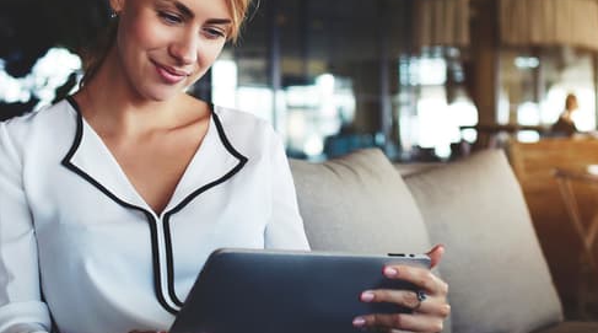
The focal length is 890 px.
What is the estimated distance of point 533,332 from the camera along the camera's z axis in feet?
7.23

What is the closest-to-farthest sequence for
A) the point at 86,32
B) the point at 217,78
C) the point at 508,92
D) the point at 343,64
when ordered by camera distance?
the point at 86,32, the point at 217,78, the point at 343,64, the point at 508,92

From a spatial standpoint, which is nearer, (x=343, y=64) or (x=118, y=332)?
(x=118, y=332)

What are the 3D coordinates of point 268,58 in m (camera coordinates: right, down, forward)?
(-0.31, -1.11, 9.11)

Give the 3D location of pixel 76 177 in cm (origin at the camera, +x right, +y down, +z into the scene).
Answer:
(-30, 1, 120)

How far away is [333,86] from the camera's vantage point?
983 centimetres

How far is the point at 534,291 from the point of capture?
2.21 m

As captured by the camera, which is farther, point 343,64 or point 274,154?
point 343,64

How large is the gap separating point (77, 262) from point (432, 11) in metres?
7.97

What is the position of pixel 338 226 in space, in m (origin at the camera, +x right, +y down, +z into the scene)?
(0.08, 0.12, 1.76)

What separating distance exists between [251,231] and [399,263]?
333 mm

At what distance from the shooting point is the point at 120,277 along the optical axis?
1166 mm

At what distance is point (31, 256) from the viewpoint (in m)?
1.19

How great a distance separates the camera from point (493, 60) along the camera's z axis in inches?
481

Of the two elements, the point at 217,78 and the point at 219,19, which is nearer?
the point at 219,19

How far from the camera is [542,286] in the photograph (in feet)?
7.36

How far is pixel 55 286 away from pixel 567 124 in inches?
189

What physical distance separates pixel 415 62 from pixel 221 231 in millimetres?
10035

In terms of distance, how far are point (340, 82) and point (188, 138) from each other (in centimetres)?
868

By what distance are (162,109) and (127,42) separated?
5.1 inches

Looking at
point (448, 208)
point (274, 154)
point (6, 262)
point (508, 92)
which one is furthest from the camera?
point (508, 92)

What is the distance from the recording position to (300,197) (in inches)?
67.7

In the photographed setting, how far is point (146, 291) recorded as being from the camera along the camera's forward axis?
1175 mm
